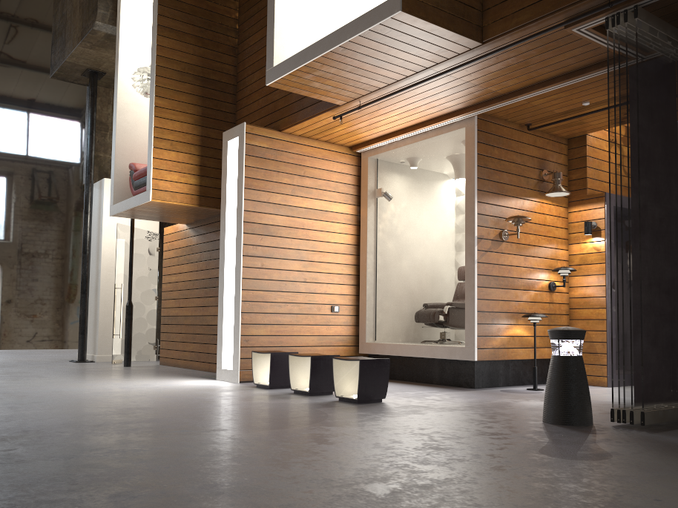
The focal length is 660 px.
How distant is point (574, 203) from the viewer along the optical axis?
321 inches

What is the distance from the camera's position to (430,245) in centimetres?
935

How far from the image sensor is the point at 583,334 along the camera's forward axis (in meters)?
4.69

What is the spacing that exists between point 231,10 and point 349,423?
6.76 meters

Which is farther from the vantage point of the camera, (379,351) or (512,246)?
(379,351)

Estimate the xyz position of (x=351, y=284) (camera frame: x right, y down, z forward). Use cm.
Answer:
(17, 40, 868)

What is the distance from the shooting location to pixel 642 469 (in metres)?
3.14

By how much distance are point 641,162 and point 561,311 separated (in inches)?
144

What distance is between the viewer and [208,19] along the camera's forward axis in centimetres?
907

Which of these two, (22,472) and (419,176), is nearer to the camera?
(22,472)

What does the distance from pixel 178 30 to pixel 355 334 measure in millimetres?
4635

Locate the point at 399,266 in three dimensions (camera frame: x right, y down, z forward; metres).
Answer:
(0.83, 0.17, 8.96)

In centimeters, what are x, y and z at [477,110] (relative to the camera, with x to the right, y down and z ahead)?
(148, -153, 710)

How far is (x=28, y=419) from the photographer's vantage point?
4571 millimetres

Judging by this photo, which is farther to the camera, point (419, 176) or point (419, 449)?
point (419, 176)

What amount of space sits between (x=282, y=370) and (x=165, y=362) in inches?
169

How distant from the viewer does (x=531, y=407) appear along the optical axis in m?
5.58

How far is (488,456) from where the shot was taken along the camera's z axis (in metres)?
3.43

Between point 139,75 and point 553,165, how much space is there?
610 cm

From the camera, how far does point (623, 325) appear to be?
460 cm

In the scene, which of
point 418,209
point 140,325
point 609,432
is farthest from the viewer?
point 140,325

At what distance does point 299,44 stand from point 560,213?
3795 millimetres

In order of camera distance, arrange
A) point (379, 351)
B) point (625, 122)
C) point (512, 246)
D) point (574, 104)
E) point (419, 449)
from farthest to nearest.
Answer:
point (379, 351) > point (512, 246) > point (574, 104) > point (625, 122) > point (419, 449)
